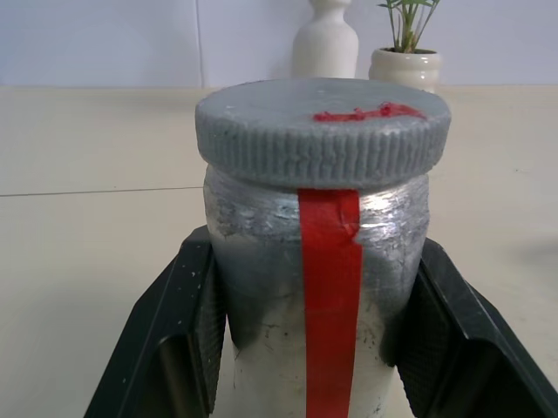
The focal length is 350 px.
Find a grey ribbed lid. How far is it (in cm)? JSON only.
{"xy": [260, 135], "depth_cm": 5.4}
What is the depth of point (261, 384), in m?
0.073
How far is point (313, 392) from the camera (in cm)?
6.9
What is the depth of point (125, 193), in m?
0.241
